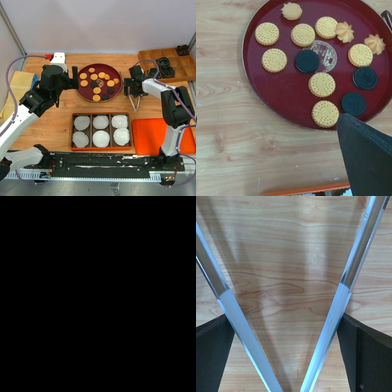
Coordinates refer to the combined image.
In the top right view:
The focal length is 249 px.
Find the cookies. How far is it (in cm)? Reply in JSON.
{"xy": [322, 84], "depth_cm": 45.8}
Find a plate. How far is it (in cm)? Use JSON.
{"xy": [288, 98], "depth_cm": 45.8}
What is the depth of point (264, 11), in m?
0.507
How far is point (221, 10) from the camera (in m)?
0.516
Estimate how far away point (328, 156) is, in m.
0.432
